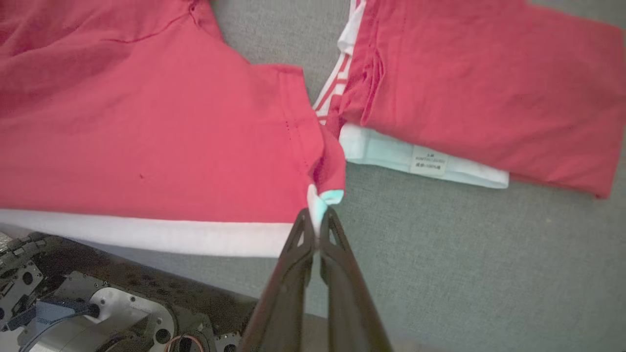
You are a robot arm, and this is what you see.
1. Give me the depth of point (x=98, y=20).
Options: 9.1 cm | 36.4 cm | 18.1 cm | 72.9 cm
18.1 cm
2. Check which of point (x=401, y=137) and point (x=484, y=209) is farther from the camera.
Options: point (x=401, y=137) | point (x=484, y=209)
point (x=484, y=209)
3. What depth would a depth sensor at the camera report for point (x=391, y=282)?
Options: 55.1 cm | 34.0 cm | 13.0 cm | 21.0 cm
21.0 cm
